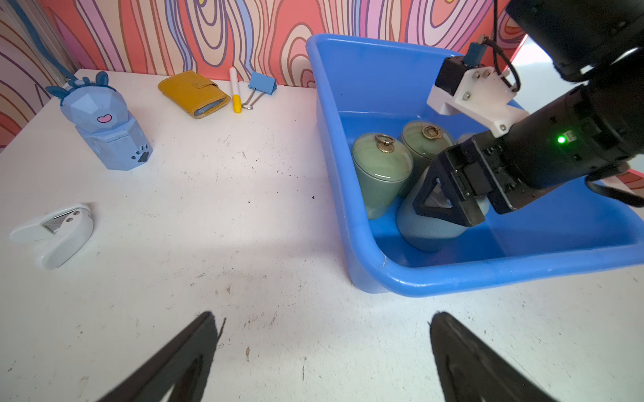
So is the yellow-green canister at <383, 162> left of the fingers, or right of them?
right

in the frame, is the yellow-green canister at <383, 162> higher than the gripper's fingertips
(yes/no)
Yes.

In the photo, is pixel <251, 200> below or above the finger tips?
Above.

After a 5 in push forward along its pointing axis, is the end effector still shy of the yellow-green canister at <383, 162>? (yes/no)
Yes.

